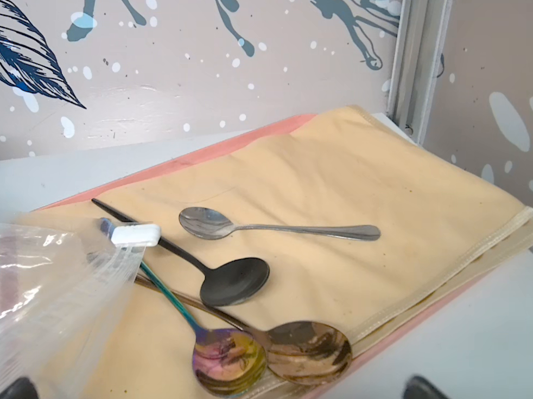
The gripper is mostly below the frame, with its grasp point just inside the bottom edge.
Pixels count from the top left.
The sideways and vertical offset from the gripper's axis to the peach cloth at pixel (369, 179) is 5.7 inches right and 2.5 inches down.
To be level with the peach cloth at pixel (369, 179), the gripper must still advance 10.0 inches.
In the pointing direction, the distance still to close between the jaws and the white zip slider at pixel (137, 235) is 5.4 inches.
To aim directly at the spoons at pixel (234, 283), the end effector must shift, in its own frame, down.
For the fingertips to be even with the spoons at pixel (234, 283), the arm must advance 5.3 inches.
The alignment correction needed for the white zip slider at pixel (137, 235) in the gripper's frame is 2.1 inches left and 1.8 inches down.
